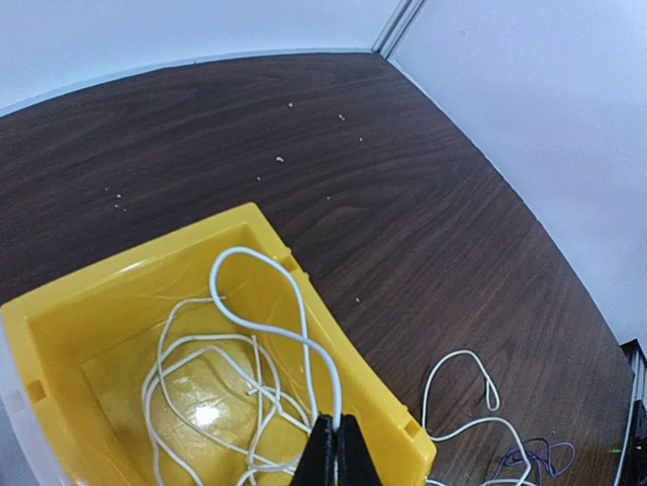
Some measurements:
The distance between the lens and the surface at <130, 455> is 13.3 centimetres.
In camera coordinates, the surface at <451, 74> has a depth of 49.6 centimetres.
Between the surface at <208, 237> and the surface at <263, 387>, the more distant from the lens is the surface at <263, 387>.
distance from the surface at <208, 237> to the surface at <130, 455> is roughly 12.2 centimetres
Of the surface at <494, 54> and the surface at <56, 137>, the shallower in depth is the surface at <56, 137>.
The camera depth at the surface at <552, 396> is 28.2 centimetres.
From the surface at <56, 137> to the surface at <451, 74> it is 55.6 centimetres.
